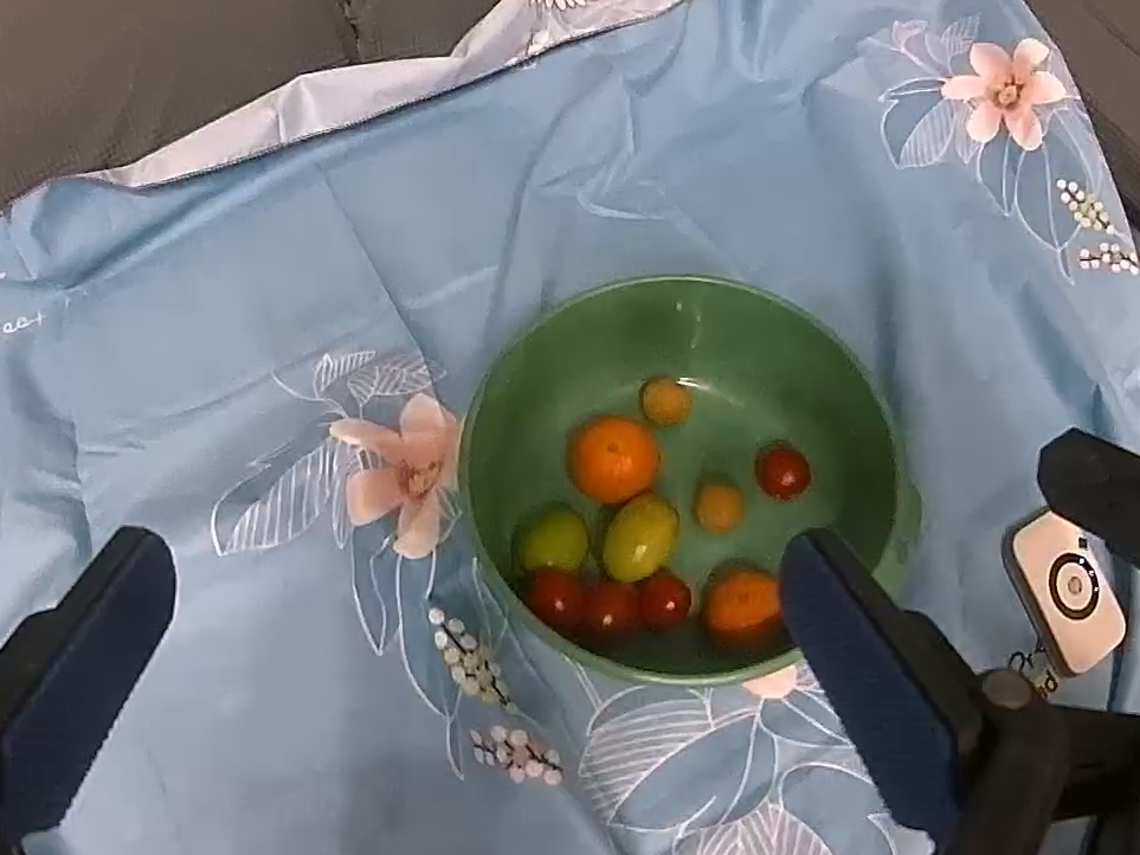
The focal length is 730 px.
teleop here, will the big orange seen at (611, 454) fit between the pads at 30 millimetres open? no
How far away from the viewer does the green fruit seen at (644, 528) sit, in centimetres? 33
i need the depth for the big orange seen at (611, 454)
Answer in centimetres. 36
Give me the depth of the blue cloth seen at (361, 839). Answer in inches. 11
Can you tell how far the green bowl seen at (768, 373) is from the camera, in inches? 15
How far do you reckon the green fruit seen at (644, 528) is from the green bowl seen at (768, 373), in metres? 0.11
